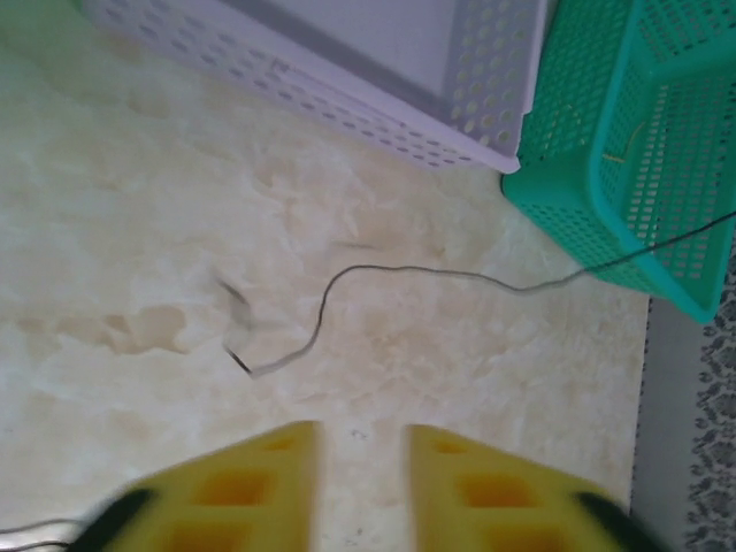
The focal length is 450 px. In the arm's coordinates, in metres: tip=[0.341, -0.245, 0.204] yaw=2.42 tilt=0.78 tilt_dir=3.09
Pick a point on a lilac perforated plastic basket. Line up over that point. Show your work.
Lilac perforated plastic basket: pixel (430, 79)
Where the gripper would land: (150, 342)
Error right in the picture ≈ 0.198 m
Error up in the picture ≈ 0.189 m
Picture right, in the arm's axes = (cos(yaw), sin(yaw)) = (cos(2.42), sin(2.42)) = (-0.751, 0.661)
Picture up, in the arm's axes = (-sin(yaw), cos(yaw)) = (-0.661, -0.751)
Move = error right * picture right + error up * picture up = 0.198 * (-0.751, 0.661) + 0.189 * (-0.661, -0.751) = (-0.274, -0.011) m
Target = tip + move = (0.341, -0.245) + (-0.274, -0.011) = (0.067, -0.256) m
Length of the move = sqrt((-0.274)^2 + (-0.011)^2) = 0.274 m
Lined up already (within 0.02 m)? 0.274 >= 0.02, so no
